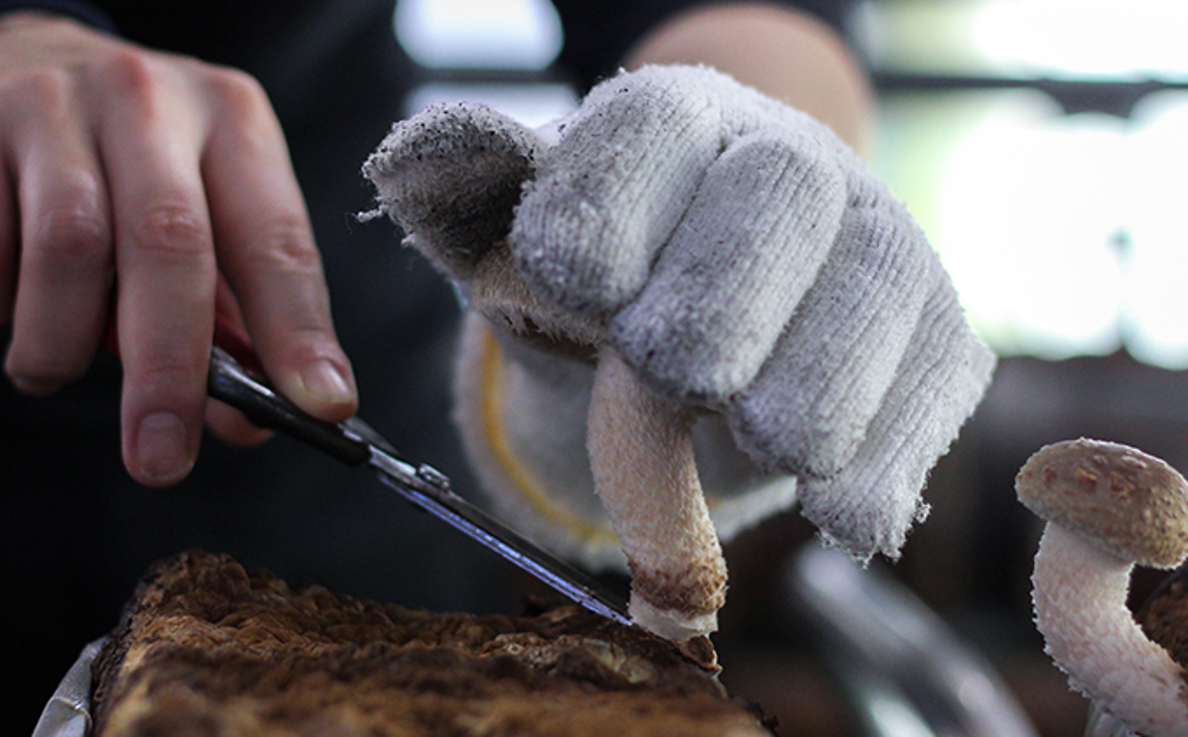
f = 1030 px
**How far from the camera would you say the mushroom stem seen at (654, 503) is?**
About 20.6 centimeters from the camera.

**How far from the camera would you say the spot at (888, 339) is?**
About 19.8 centimeters from the camera.

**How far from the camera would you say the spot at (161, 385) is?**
About 27.1 centimeters from the camera.

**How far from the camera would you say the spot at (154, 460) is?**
About 27.4 centimeters from the camera.

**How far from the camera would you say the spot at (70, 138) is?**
About 29.9 centimeters from the camera.

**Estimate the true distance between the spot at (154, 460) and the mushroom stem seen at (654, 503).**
14.6 centimeters or so.

